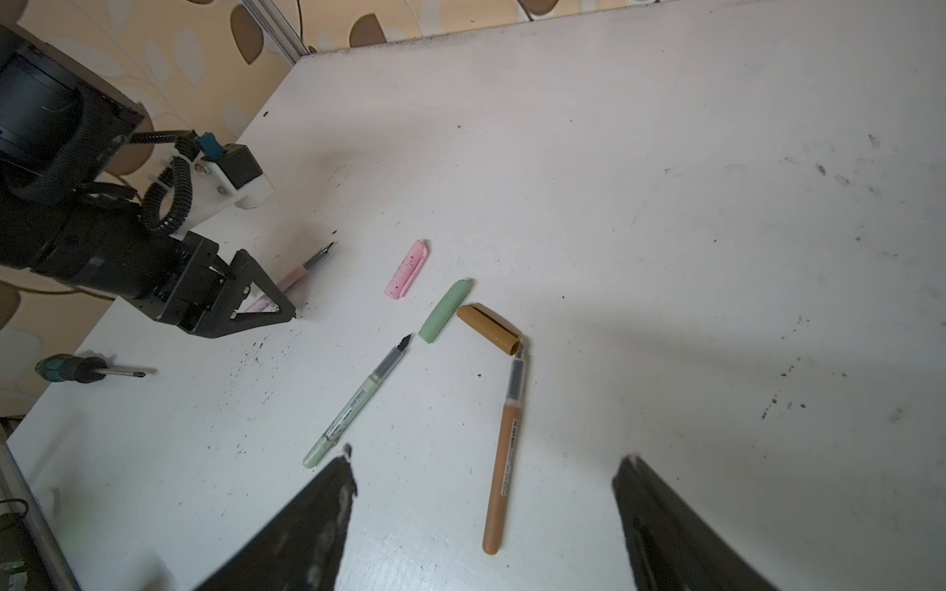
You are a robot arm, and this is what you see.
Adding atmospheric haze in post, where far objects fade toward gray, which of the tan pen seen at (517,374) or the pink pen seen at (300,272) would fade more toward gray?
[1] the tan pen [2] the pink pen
[2]
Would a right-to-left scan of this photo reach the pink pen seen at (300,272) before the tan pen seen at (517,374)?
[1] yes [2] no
[2]
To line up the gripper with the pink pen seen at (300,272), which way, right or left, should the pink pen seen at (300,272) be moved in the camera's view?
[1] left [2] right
[2]
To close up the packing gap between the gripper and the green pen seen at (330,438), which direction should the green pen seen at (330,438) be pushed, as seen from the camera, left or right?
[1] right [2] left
[1]
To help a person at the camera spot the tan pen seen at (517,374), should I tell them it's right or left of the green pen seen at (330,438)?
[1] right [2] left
[1]
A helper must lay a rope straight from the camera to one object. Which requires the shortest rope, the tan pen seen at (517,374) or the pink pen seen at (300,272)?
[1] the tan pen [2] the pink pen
[1]
